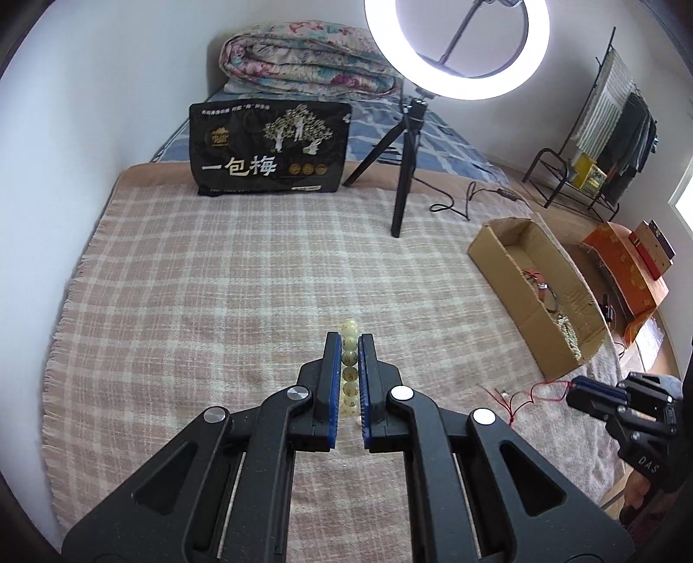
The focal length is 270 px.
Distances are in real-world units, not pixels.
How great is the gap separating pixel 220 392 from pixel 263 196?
0.289 m

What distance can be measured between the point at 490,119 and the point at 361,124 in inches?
54.74

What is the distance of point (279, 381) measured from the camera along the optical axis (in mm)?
224

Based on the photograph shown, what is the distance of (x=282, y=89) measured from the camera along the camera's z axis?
0.812 metres

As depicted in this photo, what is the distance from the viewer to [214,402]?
7.69 inches

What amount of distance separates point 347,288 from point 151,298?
22.8 centimetres

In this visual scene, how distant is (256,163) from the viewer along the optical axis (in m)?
0.344

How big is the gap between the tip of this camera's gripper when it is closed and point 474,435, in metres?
0.082

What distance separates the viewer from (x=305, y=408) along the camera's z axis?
7.4cm

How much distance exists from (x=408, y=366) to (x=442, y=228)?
0.259m

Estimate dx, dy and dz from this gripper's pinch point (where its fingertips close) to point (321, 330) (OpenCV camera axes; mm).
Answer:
(-27, 23, 138)

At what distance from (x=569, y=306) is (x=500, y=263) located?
202 millimetres

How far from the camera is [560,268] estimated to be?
1.219 feet

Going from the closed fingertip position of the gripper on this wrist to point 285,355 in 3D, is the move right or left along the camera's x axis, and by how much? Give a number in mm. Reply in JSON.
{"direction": "left", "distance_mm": 59}

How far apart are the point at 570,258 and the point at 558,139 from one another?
2064 millimetres

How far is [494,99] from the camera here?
134.1 centimetres

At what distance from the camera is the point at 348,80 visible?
84.0cm

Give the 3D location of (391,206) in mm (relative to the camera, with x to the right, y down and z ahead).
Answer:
(73, -111, 432)

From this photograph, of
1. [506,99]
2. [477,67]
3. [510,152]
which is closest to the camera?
[477,67]

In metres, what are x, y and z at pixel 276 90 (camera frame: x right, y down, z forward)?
(-0.267, -0.685, 0.807)

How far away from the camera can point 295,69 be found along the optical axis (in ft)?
2.490

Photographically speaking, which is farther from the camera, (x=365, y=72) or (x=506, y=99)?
(x=506, y=99)

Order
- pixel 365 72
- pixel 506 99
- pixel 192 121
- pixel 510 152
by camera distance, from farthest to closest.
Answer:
pixel 510 152 → pixel 506 99 → pixel 365 72 → pixel 192 121

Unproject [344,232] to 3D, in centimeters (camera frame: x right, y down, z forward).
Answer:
(-0.4, -5.6, 36.7)

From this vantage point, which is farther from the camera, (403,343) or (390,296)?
(390,296)

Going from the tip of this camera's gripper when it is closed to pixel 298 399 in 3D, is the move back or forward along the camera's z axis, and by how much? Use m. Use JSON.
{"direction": "back", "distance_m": 0.055}

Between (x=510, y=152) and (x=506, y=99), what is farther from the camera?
(x=510, y=152)
